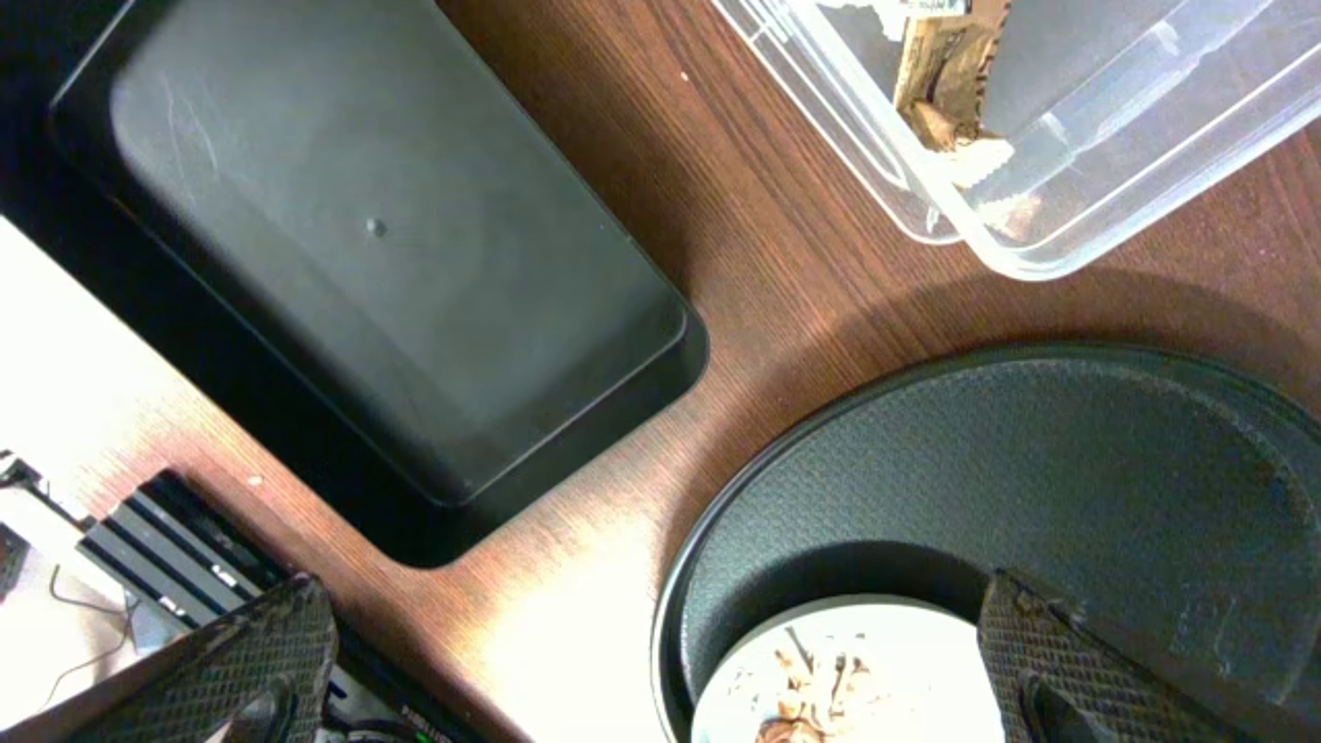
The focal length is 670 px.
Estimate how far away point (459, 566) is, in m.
0.365
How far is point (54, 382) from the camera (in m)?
0.335
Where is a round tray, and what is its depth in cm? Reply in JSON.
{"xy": [1103, 467], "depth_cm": 32.1}
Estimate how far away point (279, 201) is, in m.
0.295
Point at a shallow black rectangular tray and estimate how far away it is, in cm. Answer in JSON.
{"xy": [292, 182], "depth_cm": 29.2}
